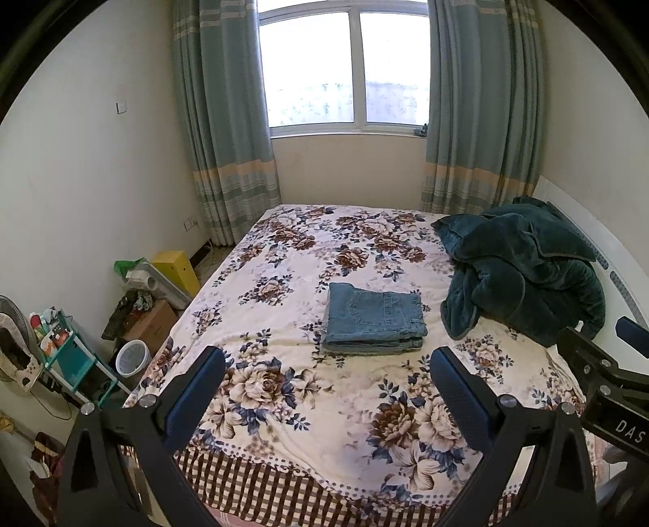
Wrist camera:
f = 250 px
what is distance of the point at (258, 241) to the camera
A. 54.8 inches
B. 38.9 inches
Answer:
A. 54.8 inches
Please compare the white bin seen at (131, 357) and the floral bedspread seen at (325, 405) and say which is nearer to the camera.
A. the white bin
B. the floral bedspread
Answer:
B. the floral bedspread
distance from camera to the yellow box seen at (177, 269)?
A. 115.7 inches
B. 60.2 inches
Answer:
B. 60.2 inches
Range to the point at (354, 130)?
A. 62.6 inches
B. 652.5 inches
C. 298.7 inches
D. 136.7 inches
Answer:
A. 62.6 inches
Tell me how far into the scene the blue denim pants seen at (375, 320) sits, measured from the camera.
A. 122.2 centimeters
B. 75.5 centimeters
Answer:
B. 75.5 centimeters
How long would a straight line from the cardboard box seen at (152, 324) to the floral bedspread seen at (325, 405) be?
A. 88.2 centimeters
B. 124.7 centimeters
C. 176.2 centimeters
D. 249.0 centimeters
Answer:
B. 124.7 centimeters
